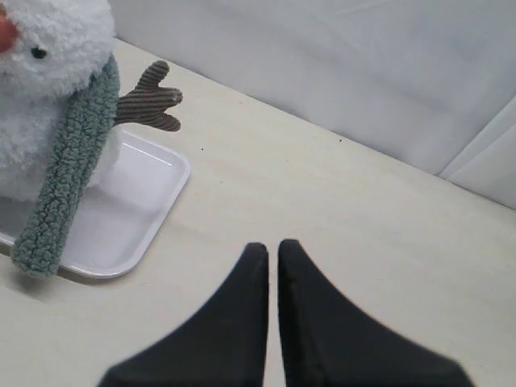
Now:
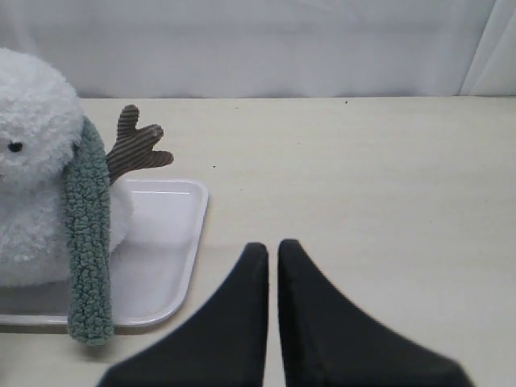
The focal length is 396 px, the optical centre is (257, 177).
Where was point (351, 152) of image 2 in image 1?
[331, 188]
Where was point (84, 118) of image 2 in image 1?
[110, 54]
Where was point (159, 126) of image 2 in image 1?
[180, 93]
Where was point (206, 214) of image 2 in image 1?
[181, 191]
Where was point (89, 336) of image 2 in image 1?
[32, 267]
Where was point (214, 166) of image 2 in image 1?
[202, 149]
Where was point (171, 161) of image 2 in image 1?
[177, 129]
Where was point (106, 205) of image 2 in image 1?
[100, 146]
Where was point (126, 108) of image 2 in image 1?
[158, 63]
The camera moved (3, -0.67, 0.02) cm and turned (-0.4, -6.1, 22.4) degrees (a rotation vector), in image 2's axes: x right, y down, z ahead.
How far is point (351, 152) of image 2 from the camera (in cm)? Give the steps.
In image 1: (331, 188)
Lens distortion: small
Corrected for the turn = (331, 188) rotated by (0.4, 6.1, -22.4) degrees = (373, 147)
Parallax in x = 373 - 351 = 22 px
Pixels from centre = 373 - 257 = 116 px
Depth = (focal length · move right - pixels from centre · move ahead) / parallax = (396 · 3 - 116 · 0.02) / 22 = (1188 - 2.32) / 22 = 1185.68 / 22 = 53.9 cm
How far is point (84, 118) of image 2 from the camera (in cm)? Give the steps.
In image 1: (110, 54)
Lens distortion: small
Corrected for the turn = (110, 54) rotated by (0.4, 6.1, -22.4) degrees = (121, 111)
Parallax in x = 121 - 84 = 37 px
Pixels from centre = 121 - 257 = -136 px
Depth = (focal length · move right - pixels from centre · move ahead) / parallax = (396 · 3 - (-136) · 0.02) / 37 = (1188 - (-2.72)) / 37 = 1190.72 / 37 = 32.2 cm
